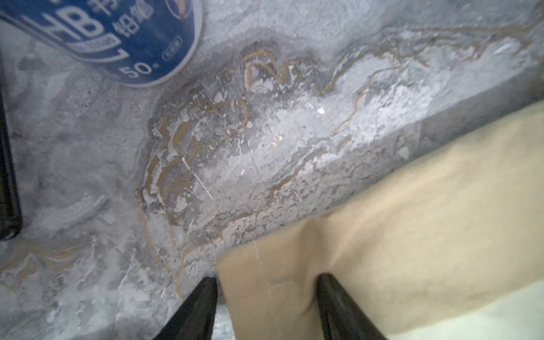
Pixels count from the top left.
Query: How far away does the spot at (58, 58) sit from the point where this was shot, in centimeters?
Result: 9.8cm, roughly.
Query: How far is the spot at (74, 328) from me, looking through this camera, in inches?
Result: 4.1in.
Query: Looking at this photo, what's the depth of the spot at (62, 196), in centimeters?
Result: 10.1cm, roughly.
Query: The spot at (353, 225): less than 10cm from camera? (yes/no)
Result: yes
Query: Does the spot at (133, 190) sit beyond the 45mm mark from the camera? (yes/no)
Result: yes
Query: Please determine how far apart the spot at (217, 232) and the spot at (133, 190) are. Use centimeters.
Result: Close to 4.9cm.
